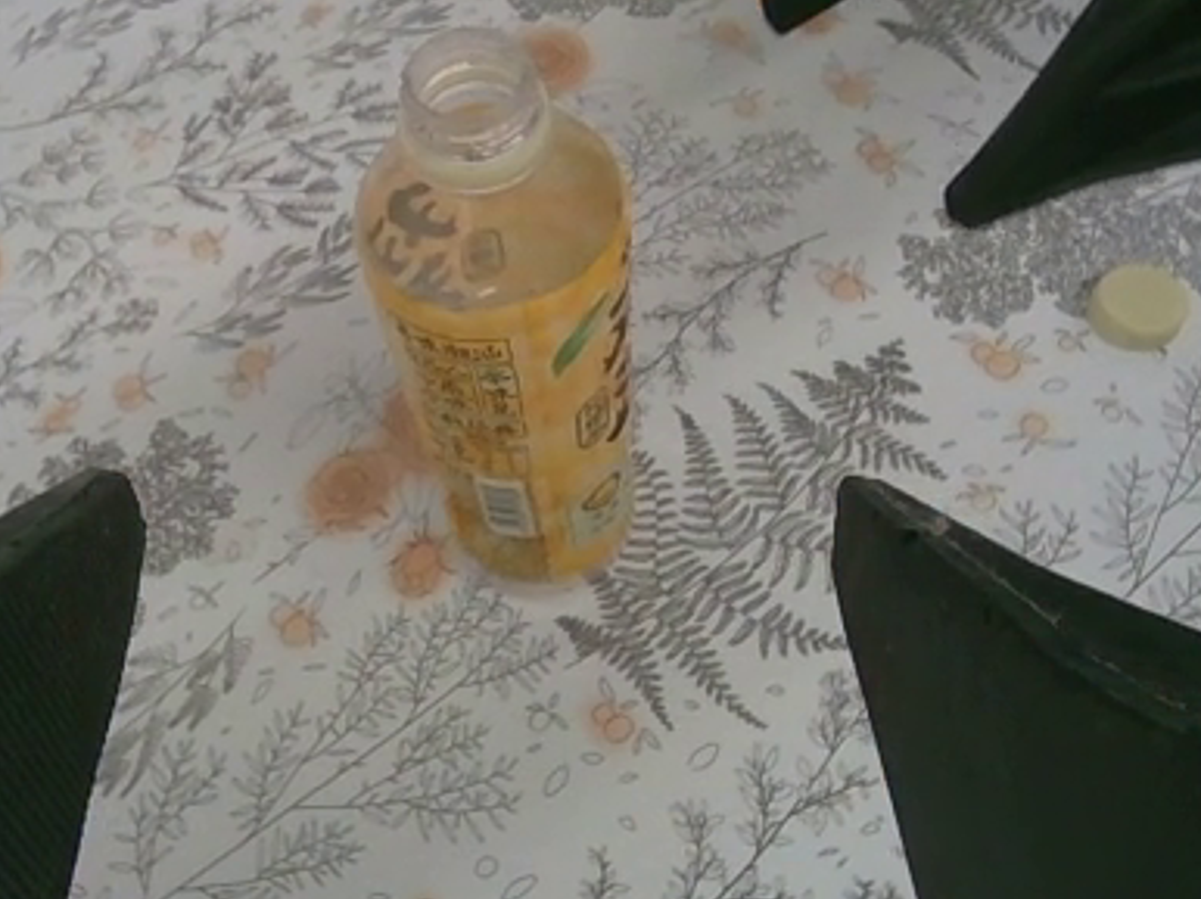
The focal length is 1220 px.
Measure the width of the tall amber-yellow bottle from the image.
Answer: 0.06 m.
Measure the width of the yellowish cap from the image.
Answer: 0.03 m.
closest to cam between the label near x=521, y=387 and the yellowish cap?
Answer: The label.
